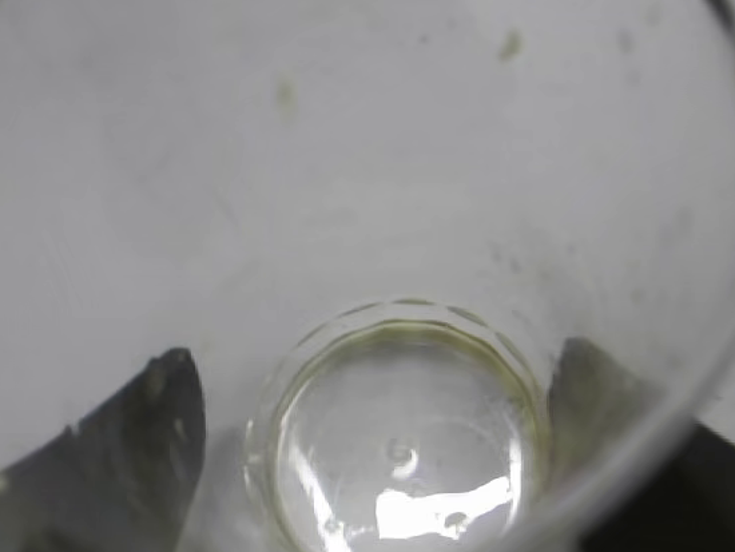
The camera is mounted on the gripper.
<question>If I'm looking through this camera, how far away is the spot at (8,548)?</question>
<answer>0.066 m</answer>
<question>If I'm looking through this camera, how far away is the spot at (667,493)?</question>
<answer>0.081 m</answer>
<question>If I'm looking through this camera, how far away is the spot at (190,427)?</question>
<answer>0.115 m</answer>
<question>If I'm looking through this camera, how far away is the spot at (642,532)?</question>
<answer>0.089 m</answer>
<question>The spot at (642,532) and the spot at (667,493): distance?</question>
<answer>0.011 m</answer>
